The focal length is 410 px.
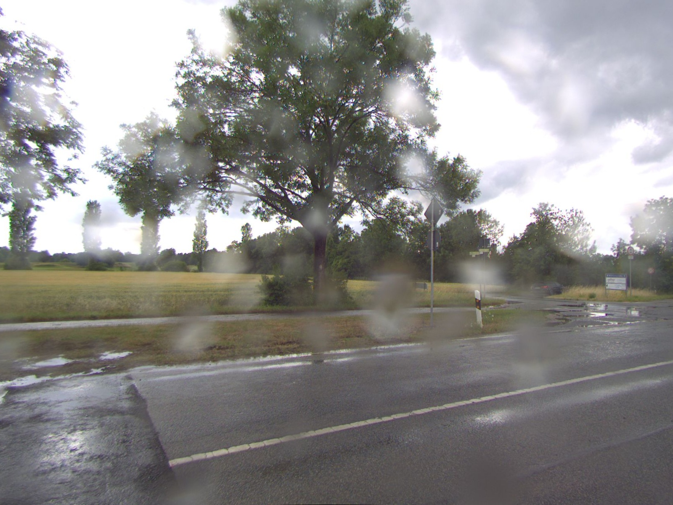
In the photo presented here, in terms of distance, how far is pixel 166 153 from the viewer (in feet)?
50.9

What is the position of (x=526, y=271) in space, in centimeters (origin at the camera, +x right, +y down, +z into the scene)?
(2457, 237, 5385)

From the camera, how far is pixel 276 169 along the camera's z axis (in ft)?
49.0

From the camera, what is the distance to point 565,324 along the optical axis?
37.2 feet

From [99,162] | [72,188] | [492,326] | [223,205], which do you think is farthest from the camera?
[223,205]

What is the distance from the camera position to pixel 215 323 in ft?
32.5

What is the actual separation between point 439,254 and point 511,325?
2143 inches

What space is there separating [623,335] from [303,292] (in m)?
11.4

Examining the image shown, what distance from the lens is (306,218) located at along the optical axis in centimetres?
1794

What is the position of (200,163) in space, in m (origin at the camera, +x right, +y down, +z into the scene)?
(-5.03, -3.16, 15.34)

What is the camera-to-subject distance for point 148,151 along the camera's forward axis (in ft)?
52.3

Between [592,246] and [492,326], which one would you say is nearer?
[492,326]

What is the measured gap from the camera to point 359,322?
437 inches

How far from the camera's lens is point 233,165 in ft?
64.7

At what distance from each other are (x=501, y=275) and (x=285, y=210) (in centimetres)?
5383

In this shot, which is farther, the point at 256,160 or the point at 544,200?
the point at 544,200

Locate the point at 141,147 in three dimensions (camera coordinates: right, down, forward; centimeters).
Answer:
(-755, -390, 1600)

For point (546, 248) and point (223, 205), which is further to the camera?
point (546, 248)

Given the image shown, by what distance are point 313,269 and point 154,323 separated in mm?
9044

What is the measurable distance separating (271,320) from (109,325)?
3.68m

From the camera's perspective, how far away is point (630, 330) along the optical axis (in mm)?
10097

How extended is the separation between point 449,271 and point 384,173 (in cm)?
5154

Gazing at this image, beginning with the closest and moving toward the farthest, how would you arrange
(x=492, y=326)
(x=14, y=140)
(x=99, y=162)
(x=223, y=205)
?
(x=492, y=326), (x=14, y=140), (x=99, y=162), (x=223, y=205)
